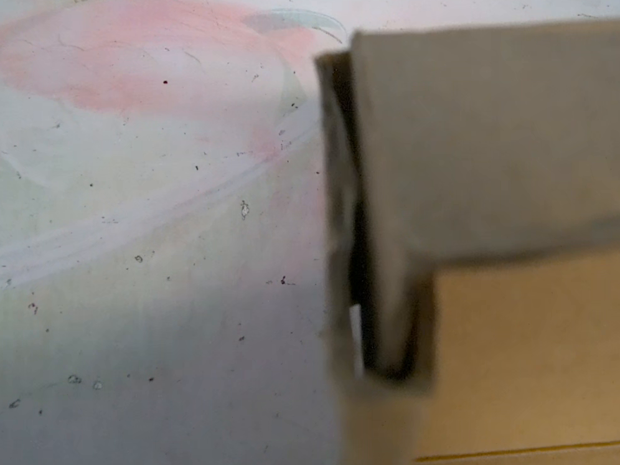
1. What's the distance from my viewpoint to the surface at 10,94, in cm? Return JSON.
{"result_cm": 22.6}
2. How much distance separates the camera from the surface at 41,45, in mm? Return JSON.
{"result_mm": 238}
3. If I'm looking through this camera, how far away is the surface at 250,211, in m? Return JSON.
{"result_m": 0.193}
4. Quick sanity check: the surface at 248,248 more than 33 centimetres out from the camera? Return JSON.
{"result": false}
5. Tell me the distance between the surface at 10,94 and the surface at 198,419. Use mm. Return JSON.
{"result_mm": 178}
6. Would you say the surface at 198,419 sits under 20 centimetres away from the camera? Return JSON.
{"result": true}
